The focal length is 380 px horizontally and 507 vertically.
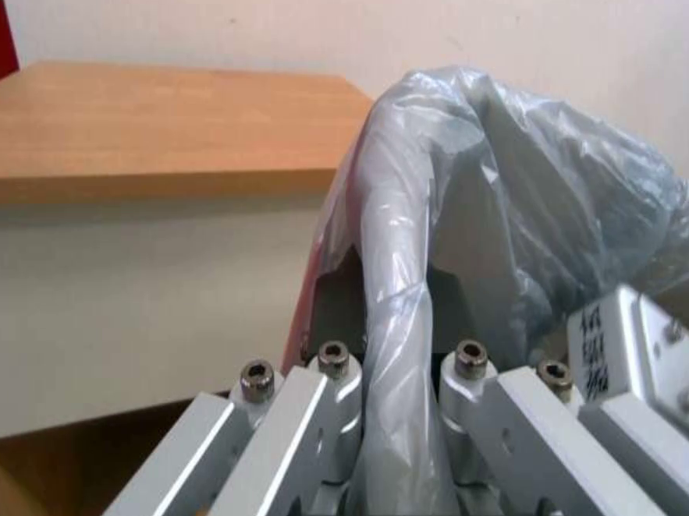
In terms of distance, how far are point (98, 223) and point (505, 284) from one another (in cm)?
24.5

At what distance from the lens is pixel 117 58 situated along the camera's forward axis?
51.7 cm

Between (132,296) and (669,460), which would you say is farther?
(132,296)

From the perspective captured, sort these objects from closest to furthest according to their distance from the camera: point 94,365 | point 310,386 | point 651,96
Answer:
point 310,386 → point 94,365 → point 651,96

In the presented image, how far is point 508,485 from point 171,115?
0.345m

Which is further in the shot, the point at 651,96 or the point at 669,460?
the point at 651,96

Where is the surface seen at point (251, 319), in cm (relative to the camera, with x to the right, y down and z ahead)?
(-7.7, 3.9, 31.8)

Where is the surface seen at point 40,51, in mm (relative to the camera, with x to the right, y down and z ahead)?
(-395, -203, 491)

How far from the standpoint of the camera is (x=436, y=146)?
0.119 m

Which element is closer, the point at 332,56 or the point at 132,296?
the point at 132,296

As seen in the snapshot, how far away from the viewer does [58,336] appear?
26.8cm

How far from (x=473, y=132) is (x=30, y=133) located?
305 mm

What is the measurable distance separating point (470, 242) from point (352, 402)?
0.259 feet

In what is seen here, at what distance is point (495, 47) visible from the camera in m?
0.703

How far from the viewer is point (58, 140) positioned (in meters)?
0.264

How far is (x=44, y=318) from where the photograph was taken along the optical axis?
0.851 feet

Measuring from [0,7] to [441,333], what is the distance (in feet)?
2.468

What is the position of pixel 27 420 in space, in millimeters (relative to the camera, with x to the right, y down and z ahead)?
(-241, 93, 286)

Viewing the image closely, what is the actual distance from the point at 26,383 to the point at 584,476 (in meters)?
0.347

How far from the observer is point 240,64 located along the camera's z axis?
0.571 meters

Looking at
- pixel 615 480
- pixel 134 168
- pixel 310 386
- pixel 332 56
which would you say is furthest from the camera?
pixel 332 56

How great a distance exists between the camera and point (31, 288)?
0.816 feet

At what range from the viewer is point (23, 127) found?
0.279 meters
